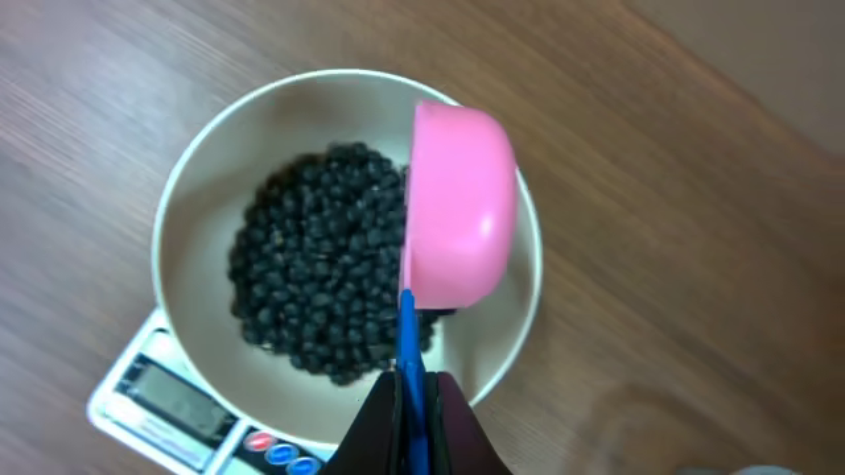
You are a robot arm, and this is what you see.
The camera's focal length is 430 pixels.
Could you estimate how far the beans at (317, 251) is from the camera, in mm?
about 224 mm
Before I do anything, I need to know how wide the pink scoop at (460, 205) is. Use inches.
about 1.3 in
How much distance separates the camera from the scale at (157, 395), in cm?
about 23.5 cm
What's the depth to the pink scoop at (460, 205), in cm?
about 12.6 cm
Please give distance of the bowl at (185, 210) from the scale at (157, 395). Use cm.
about 11.8 cm
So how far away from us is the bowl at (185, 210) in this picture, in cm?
about 18.6 cm
